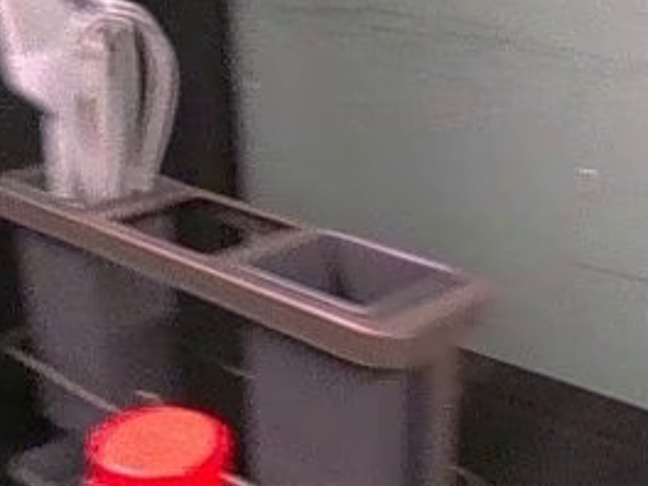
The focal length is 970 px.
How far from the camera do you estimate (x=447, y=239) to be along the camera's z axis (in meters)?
0.971

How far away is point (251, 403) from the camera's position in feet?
1.165

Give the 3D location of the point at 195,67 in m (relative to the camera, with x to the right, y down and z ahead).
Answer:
(-0.138, -0.188, 1.040)

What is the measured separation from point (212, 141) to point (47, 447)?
61.9cm

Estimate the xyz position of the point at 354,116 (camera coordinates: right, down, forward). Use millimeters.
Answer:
(32, -130, 997)

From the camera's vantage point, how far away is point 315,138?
103.9 centimetres

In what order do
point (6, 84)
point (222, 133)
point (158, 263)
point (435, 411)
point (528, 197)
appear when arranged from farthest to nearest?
point (222, 133), point (6, 84), point (528, 197), point (158, 263), point (435, 411)

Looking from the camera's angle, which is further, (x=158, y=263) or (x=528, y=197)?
(x=528, y=197)

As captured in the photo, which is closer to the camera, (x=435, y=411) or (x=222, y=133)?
(x=435, y=411)

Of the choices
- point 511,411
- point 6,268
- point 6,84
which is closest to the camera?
point 511,411

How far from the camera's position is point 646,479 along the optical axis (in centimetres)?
49.6

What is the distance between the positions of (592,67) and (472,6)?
12.7 cm

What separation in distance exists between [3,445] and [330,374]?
0.277 metres

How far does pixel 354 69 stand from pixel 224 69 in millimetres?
155

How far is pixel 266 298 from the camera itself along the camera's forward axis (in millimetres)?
318

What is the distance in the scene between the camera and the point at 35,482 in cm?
46.3

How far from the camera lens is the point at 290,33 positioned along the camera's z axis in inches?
40.09

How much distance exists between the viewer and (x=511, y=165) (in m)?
0.899

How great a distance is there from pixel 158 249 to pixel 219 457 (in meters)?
0.154

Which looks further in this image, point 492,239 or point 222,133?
point 222,133

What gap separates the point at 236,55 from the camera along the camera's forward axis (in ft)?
3.502

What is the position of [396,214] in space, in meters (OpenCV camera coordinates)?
(0.075, -0.029, 1.002)

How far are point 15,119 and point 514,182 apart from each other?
506 mm
